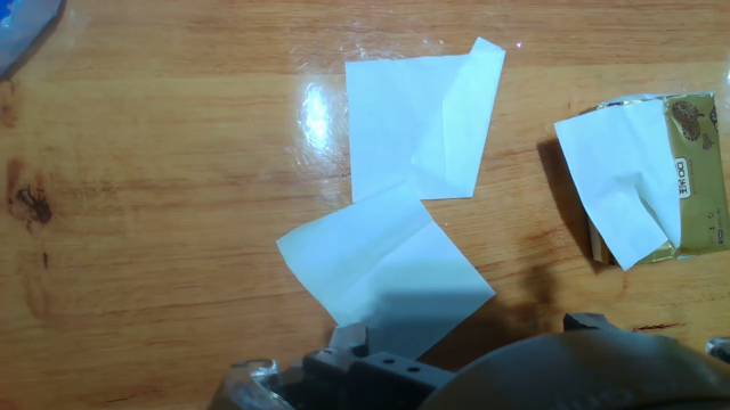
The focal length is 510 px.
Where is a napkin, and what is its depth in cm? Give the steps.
Position in the image: (422, 98)
Endpoints: (424, 57), (433, 198)
Span in the image = √((433 - 424)² + (198 - 57)²) = 141 px
Real span ≈ 11.6 cm
Depth = focal length · real span / span in the image = 510 · 11.6 / 141 = 42.0 cm
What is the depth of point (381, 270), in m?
0.427
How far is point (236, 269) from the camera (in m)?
0.429
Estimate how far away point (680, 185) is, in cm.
36.0
